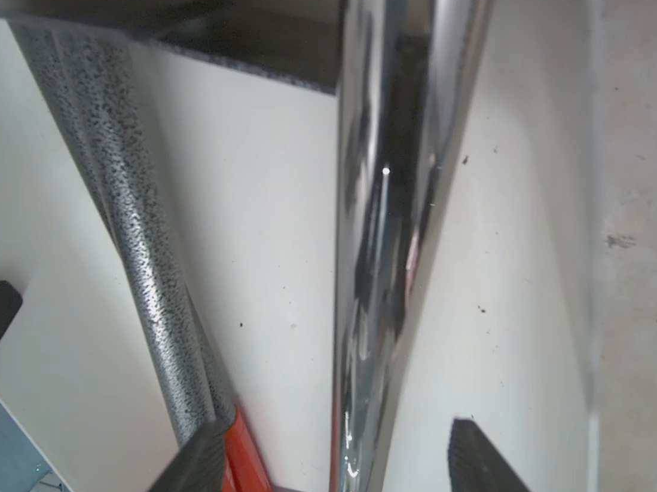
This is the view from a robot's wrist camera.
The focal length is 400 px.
Prompt: Before approaching the speckled rough-coated shaft @ column 81, row 67, how far must I move horizontally and vertically to be lined up in millimetres?
Response: 93 mm to the left and 62 mm up.

Prompt: how far ahead along the gripper direction is the speckled rough-coated shaft @ column 81, row 67
Give it in millimetres.
Response: 82 mm in the pointing direction.

